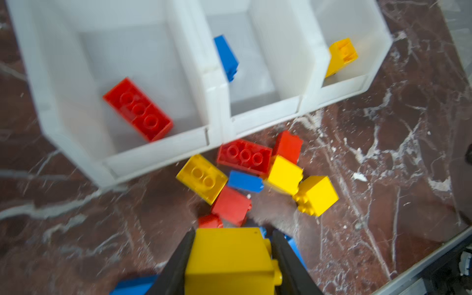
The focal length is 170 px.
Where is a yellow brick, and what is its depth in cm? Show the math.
Pixel: (199, 174)
Edges: (185, 164), (220, 191)
Apparent size = sqrt((220 - 185)^2 + (191 - 164)^2) = 44 px
Physical size: about 4.7 cm
Depth = focal length * physical size / apparent size = 170 * 4.7 / 44 = 18.2 cm
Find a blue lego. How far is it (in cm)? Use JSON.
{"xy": [230, 63], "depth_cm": 19.7}
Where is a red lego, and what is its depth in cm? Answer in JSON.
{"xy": [125, 97], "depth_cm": 17.4}
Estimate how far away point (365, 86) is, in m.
0.247
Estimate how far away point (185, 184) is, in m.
0.181
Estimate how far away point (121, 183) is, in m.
0.183
